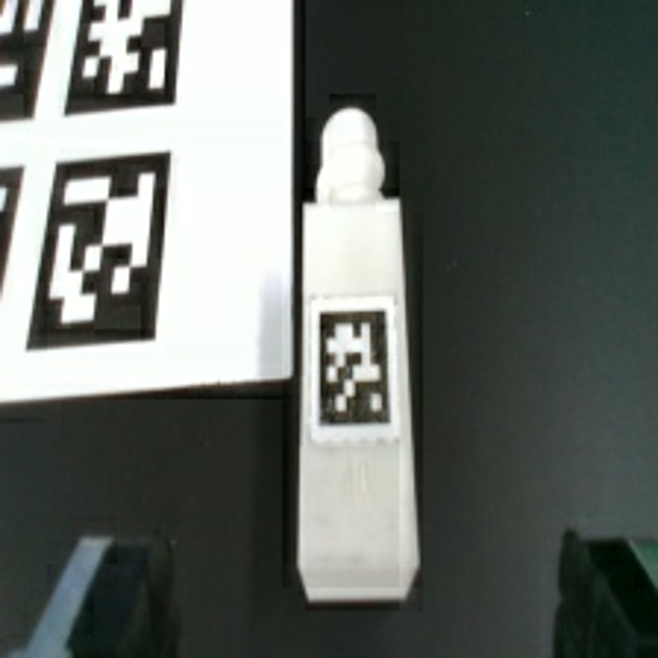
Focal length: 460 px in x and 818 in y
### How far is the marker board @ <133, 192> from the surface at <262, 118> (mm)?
53 mm

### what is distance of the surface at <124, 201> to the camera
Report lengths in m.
0.182 m

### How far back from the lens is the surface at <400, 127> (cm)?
18.8 cm

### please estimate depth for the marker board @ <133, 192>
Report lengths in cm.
18.3 cm

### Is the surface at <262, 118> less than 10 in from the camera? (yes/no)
Yes

